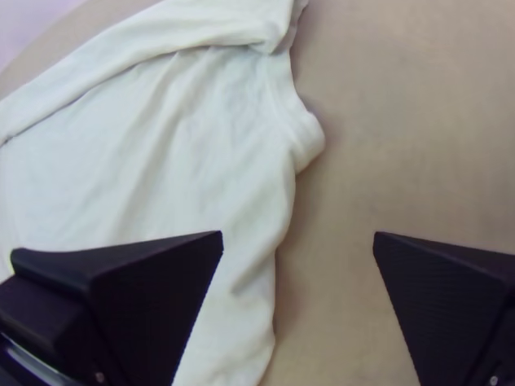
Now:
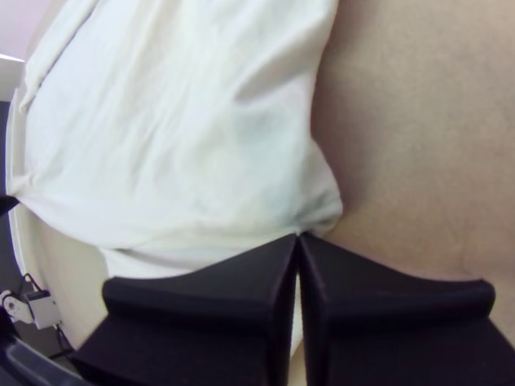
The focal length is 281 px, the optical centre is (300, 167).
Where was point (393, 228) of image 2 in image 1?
[316, 356]
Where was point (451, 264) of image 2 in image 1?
[353, 375]
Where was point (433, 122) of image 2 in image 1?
[345, 298]
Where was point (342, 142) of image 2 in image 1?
[286, 306]
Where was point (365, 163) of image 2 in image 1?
[299, 319]
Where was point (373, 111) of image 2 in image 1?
[307, 289]
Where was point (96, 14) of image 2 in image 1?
[77, 110]
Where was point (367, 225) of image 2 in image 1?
[300, 354]
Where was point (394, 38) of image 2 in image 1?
[327, 242]
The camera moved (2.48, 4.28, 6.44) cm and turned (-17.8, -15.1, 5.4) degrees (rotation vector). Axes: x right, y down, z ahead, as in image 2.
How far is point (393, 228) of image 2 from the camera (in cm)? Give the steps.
Match in image 1: (316, 356)
Lens distortion: too large to triangulate
Estimated depth ~ 10.4 cm
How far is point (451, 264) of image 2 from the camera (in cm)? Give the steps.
Match in image 1: (353, 375)
Lens distortion: too large to triangulate
Estimated depth ~ 9.4 cm
